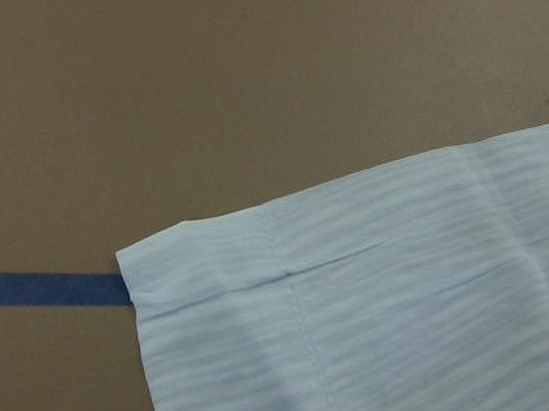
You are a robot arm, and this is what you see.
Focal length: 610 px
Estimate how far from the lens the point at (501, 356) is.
~19.2 centimetres
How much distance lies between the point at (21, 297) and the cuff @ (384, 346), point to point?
~10.8 centimetres
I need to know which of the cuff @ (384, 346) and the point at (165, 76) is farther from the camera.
the point at (165, 76)
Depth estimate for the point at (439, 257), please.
~20.5 centimetres
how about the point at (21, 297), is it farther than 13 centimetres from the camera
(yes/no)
yes
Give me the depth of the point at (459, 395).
~18.4 centimetres
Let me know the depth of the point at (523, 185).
~22.5 centimetres
